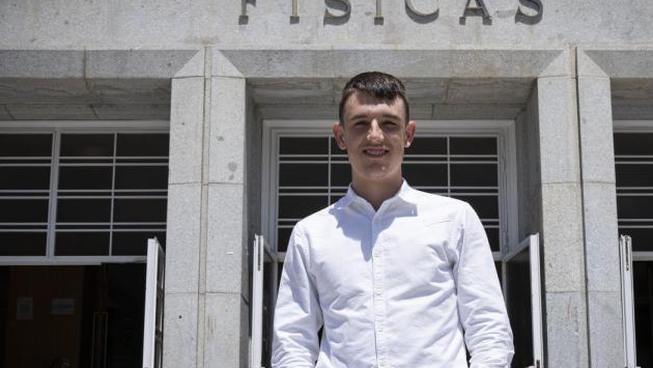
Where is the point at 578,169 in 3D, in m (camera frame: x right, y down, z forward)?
(1.98, -0.11, 8.24)

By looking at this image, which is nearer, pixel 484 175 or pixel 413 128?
pixel 413 128

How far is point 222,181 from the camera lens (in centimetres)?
833

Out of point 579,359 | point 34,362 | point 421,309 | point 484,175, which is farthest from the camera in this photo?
point 34,362

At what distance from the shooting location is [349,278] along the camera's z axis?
2.84 m

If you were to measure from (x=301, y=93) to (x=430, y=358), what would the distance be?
6252mm

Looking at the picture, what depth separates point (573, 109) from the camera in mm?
8341

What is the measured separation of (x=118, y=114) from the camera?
9322mm

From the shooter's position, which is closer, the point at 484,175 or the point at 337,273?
the point at 337,273

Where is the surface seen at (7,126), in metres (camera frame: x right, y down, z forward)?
(-2.81, -0.50, 9.58)

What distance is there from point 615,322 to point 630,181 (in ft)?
5.93

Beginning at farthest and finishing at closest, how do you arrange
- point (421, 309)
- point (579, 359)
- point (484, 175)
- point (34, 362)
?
point (34, 362)
point (484, 175)
point (579, 359)
point (421, 309)

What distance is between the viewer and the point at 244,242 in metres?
8.32

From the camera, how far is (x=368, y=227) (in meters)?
2.93

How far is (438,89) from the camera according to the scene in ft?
28.4

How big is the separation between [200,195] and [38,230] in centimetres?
187

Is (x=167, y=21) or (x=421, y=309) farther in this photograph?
(x=167, y=21)

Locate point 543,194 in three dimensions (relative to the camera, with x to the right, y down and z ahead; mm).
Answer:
(1686, 80, 8183)

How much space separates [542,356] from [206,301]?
2575mm

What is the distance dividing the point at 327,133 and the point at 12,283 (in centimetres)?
892

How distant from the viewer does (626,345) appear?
25.8 feet

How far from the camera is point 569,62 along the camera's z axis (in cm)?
843

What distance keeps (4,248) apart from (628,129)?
5604 millimetres
